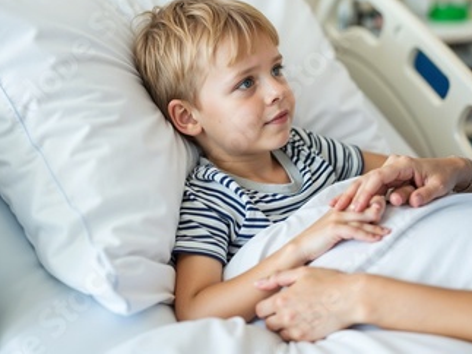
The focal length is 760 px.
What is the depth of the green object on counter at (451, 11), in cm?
267.3
